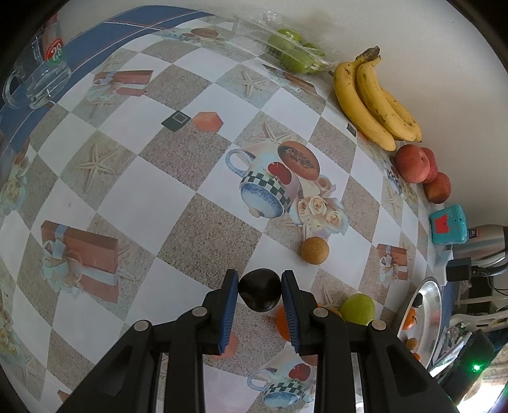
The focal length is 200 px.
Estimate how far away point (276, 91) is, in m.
0.212
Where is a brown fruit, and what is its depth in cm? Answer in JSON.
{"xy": [314, 250], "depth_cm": 16.2}
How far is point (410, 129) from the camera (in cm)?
23.1
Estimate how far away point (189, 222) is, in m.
0.150
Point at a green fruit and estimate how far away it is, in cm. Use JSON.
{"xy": [358, 308], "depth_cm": 15.6}
